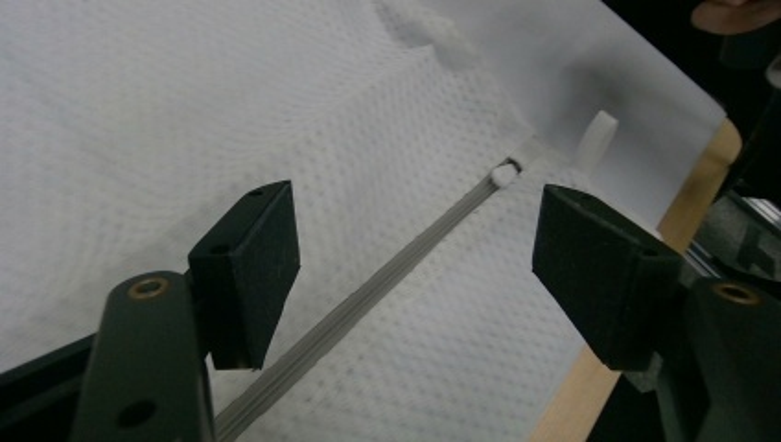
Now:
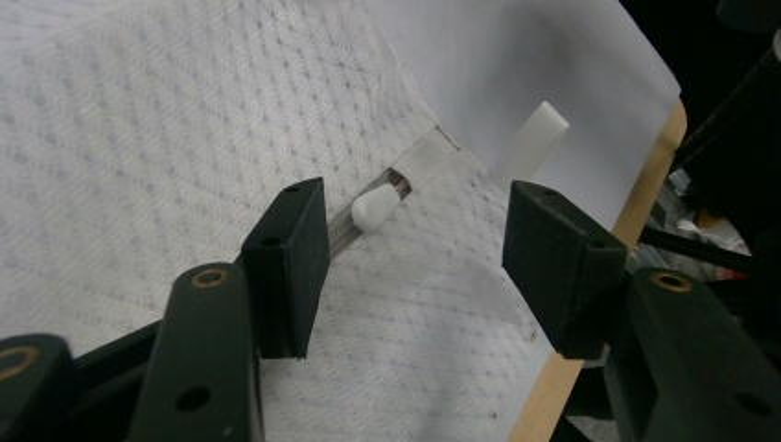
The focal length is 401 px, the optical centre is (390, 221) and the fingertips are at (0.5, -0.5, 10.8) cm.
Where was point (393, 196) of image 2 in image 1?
[513, 171]
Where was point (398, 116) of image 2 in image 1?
[512, 129]
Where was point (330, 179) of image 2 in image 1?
[478, 160]
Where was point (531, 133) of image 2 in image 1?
[594, 130]
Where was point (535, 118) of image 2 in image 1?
[596, 122]
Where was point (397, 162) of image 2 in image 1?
[512, 154]
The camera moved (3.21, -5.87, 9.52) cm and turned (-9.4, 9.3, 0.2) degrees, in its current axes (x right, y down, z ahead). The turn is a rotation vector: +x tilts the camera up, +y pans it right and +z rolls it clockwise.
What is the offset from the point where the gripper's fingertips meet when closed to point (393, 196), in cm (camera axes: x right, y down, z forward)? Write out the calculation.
Same point in image 1: (513, 171)
Lens distortion: small
With the camera's turn undone = (513, 171) rotated by (9.4, -9.3, -0.2) degrees = (447, 105)
Parallax in y = 105 - 196 = -91 px
Pixels from centre = 105 - 221 = -116 px
Depth = (focal length * move down - pixels from centre * move ahead) / parallax = (401 * (-5.87) - (-116) * 9.52) / (-91) = (-2353.87 - (-1104.32)) / (-91) = -1249.55 / (-91) = 13.7 cm
Right of the camera = (x - centre x) * depth / focal length = (393 - 390) * 13.7 / 401 = 0.1 cm
Down from the camera = (y - centre y) * depth / focal length = (196 - 221) * 13.7 / 401 = -0.9 cm
Offset = (right, down, depth) - fingertips = (0.1, -0.9, 13.7) - (0.5, -0.5, 10.8) = (-0.4, -0.4, 2.9) cm
If I closed now, would that point be between the fingertips? no
